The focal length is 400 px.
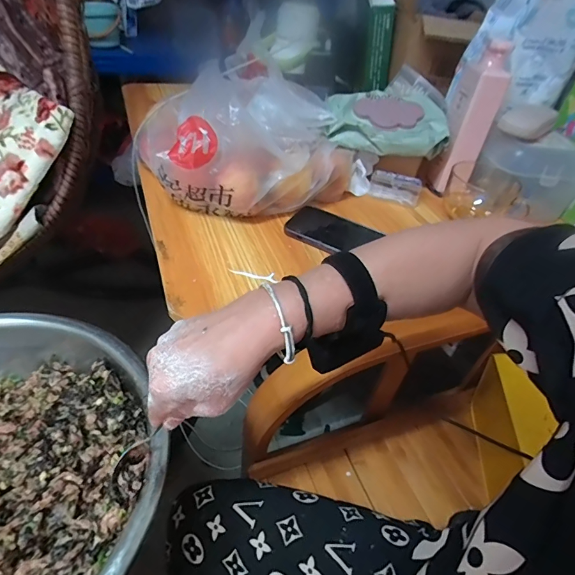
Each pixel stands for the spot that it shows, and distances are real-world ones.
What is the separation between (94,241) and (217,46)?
0.914 m

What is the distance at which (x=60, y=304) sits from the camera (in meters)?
1.406

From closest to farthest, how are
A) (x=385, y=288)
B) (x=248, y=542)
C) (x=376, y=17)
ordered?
(x=385, y=288), (x=248, y=542), (x=376, y=17)

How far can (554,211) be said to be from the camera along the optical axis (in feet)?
2.338

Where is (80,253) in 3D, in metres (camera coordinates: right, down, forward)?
(-0.747, -0.121, 1.429)

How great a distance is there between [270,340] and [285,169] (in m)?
0.341

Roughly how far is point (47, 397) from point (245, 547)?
0.912 feet

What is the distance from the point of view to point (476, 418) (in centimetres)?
72.6

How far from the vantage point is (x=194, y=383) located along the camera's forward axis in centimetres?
28.4

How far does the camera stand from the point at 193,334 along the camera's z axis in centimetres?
30.2

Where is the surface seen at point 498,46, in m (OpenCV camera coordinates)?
(0.328, -0.375, 0.618)

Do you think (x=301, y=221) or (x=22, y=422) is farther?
(x=301, y=221)

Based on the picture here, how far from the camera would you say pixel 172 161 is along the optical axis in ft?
1.730

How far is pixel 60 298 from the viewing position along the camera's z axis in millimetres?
1405

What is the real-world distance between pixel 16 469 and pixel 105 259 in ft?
4.010

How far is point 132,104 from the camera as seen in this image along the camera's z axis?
900 mm

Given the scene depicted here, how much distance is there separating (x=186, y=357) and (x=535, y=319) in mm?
244

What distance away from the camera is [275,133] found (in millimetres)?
575

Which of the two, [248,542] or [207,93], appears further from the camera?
[207,93]

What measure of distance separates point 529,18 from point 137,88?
836 mm

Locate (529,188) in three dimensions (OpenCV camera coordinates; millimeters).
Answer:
(407, -167, 666)

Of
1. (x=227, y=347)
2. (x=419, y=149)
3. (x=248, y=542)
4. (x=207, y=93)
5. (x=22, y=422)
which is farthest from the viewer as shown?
(x=419, y=149)

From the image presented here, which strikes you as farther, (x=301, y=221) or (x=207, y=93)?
(x=301, y=221)
